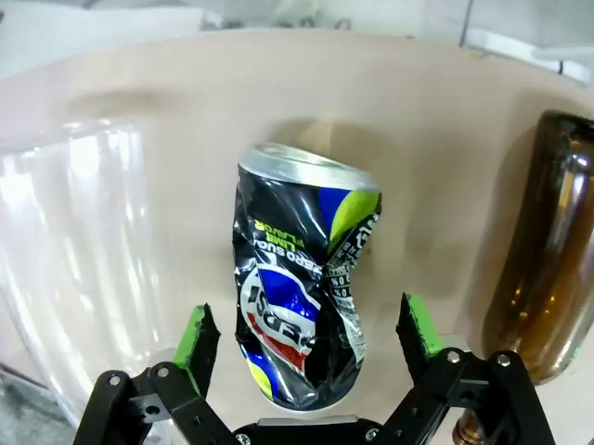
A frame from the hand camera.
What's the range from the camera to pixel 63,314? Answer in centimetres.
I'd estimate 21 centimeters.
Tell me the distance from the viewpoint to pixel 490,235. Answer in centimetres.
Close to 14 centimeters.
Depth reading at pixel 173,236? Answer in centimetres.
17 centimeters, roughly.
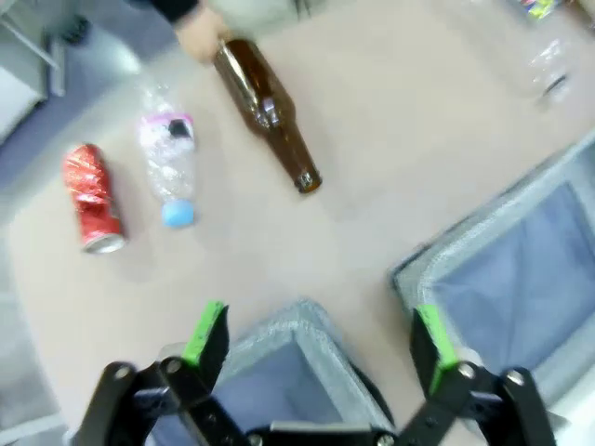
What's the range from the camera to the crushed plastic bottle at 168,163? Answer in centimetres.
I'd estimate 34 centimeters.
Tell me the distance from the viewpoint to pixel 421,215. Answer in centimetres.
Close to 33 centimeters.
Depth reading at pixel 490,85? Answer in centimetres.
34 centimeters, roughly.
